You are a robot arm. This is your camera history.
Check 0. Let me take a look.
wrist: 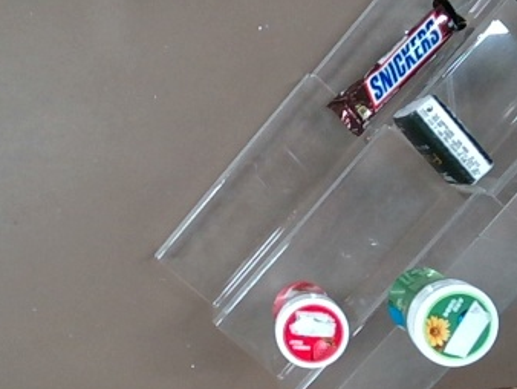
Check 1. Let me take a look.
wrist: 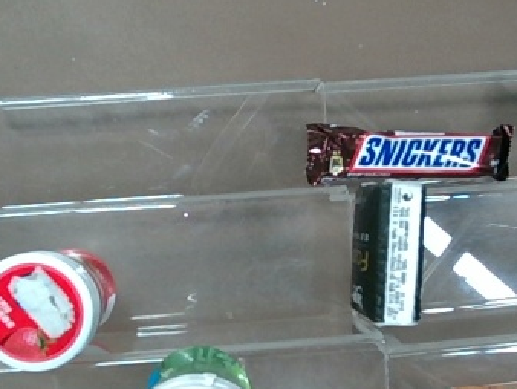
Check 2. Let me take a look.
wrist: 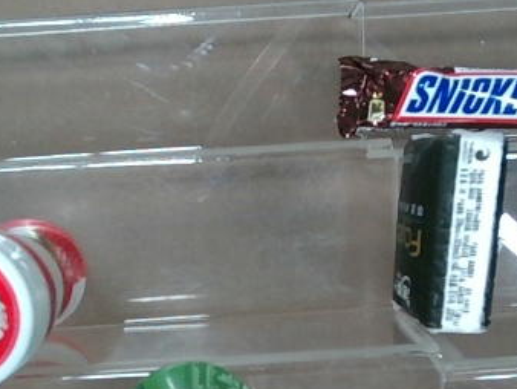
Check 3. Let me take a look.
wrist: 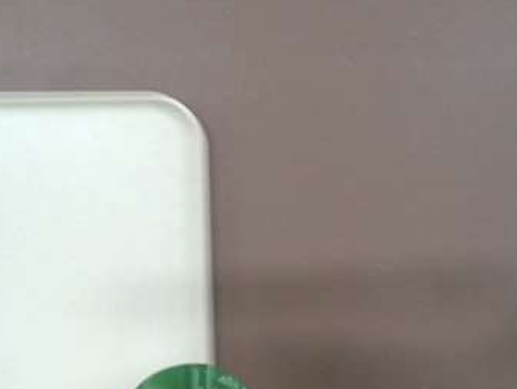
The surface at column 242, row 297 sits 0.417 m from the camera.
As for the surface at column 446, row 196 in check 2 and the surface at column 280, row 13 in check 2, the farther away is the surface at column 280, row 13 in check 2.
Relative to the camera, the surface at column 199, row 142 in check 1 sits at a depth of 0.444 m.
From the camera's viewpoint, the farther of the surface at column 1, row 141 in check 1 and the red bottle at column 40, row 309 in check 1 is the surface at column 1, row 141 in check 1.
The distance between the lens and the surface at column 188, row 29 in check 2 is 0.357 m.
